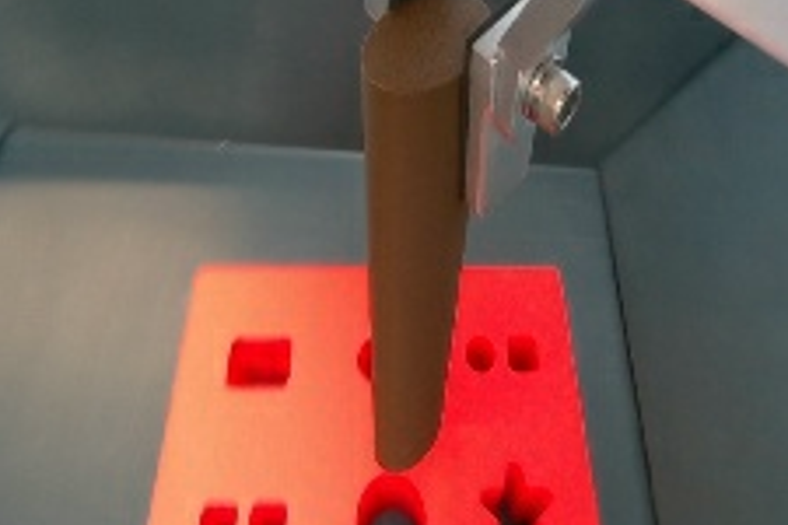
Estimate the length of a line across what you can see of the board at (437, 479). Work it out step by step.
Physical size: about 22.6 cm
Opposite edges: (159, 479), (590, 479)
Size in the image = 590 - 159 = 431 px
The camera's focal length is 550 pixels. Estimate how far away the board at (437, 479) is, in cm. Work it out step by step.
Depth = focal length * physical size / size in the image = 550 * 22.6 / 431 = 28.8 cm
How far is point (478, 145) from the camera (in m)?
0.127
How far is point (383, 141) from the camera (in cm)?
12.7
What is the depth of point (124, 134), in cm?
44.4
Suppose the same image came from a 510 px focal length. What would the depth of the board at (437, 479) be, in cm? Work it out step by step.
Depth = focal length * physical size / size in the image = 510 * 22.6 / 431 = 26.7 cm
